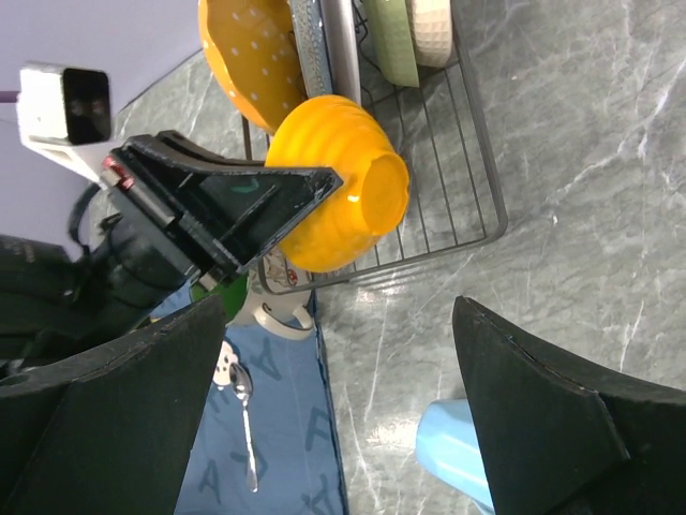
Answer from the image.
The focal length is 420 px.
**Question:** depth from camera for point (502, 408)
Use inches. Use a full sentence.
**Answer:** The range from the camera to point (502, 408) is 4.0 inches.

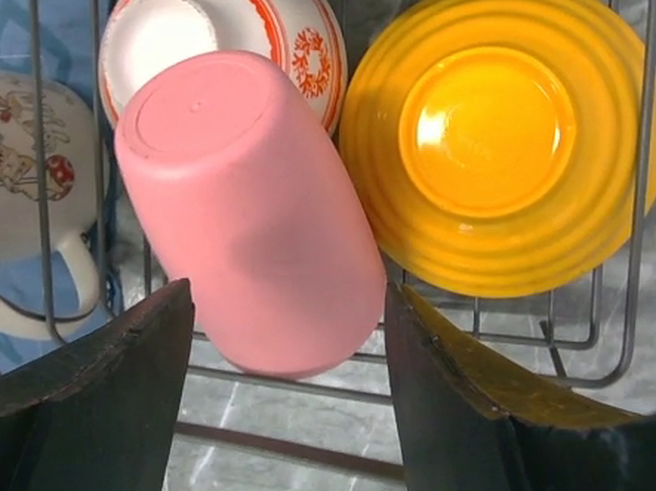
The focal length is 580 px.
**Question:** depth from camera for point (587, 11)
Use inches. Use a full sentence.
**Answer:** The range from the camera to point (587, 11) is 8.0 inches.

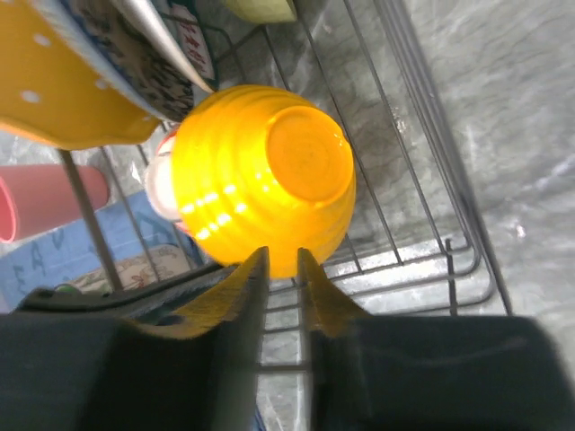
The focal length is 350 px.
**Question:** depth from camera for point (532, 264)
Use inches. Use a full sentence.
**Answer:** The range from the camera to point (532, 264) is 8.7 inches.

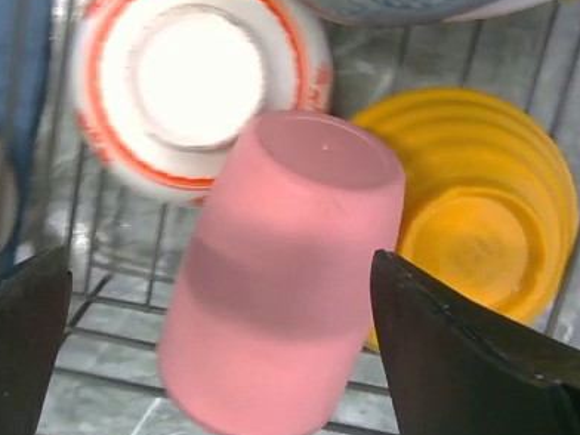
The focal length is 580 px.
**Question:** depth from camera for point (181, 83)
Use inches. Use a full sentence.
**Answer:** The range from the camera to point (181, 83) is 7.6 inches.

